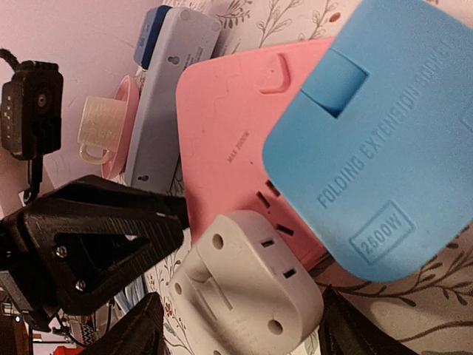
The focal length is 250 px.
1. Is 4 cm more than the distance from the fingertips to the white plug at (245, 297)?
yes
